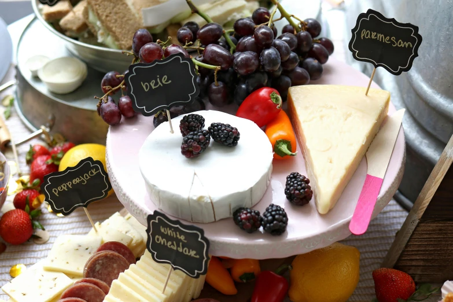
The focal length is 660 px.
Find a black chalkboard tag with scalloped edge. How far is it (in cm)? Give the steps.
Location: (385, 42)
Edges: (352, 29), (417, 55)
Apparent size = √((417 − 352)² + (55 − 29)²) = 70 px
Real size ≈ 7.0 cm
Depth = focal length × real size ÷ apparent size = 660 × 7.0 ÷ 70 = 66.0 cm
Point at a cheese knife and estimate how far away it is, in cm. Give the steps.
Location: (376, 171)
Edges: (355, 234), (397, 111)
Apparent size = √((397 − 355)² + (234 − 111)²) = 130 px
Real size ≈ 12.8 cm
Depth = focal length × real size ÷ apparent size = 660 × 12.8 ÷ 130 = 65.0 cm
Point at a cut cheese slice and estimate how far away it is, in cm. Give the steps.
Location: (334, 133)
Edges: (320, 212), (343, 86)
Apparent size = √((343 − 320)² + (212 − 86)²) = 128 px
Real size ≈ 13.0 cm
Depth = focal length × real size ÷ apparent size = 660 × 13.0 ÷ 128 = 67.0 cm
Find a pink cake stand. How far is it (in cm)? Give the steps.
Location: (298, 218)
Edges: (113, 186), (393, 192)
Apparent size = √((393 − 113)² + (192 − 186)²) = 280 px
Real size ≈ 26.8 cm
Depth = focal length × real size ÷ apparent size = 660 × 26.8 ÷ 280 = 63.2 cm
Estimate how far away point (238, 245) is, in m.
0.592
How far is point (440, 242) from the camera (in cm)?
67.7
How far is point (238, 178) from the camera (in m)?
0.601
